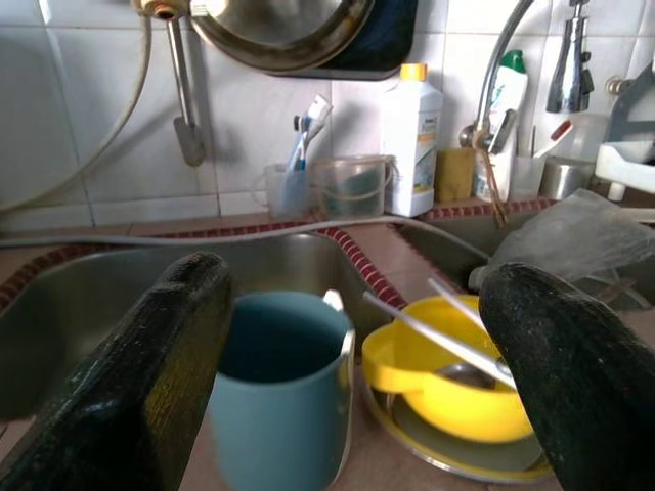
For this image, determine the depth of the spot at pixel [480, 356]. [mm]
I'd say 231 mm.
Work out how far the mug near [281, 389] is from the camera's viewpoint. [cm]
17.7 cm, roughly.
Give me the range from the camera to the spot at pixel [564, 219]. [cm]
The camera is 65.8 cm from the spot at pixel [564, 219].
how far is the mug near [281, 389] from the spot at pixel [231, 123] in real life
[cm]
~52.6 cm
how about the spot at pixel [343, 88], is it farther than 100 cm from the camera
No
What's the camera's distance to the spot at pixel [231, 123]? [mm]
Approximately 626 mm.
